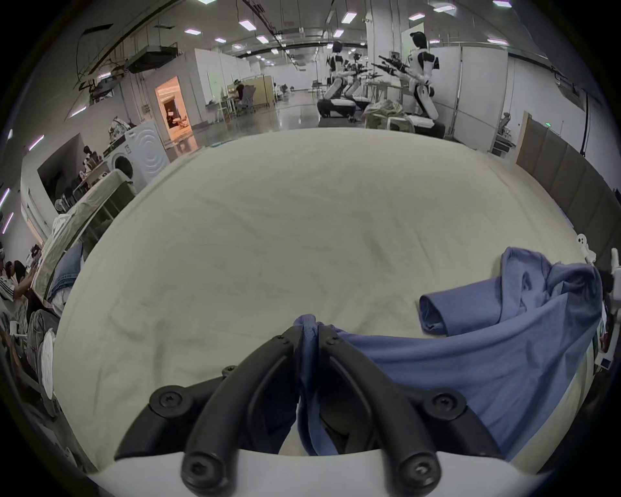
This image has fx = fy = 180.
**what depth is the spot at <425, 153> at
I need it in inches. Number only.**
18.7

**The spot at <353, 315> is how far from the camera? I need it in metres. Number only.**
0.178

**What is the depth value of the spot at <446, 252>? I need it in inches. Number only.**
8.6

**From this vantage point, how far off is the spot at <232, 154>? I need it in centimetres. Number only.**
55.2

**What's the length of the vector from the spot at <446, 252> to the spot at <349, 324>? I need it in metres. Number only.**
0.177

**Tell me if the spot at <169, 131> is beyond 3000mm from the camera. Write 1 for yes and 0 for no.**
1

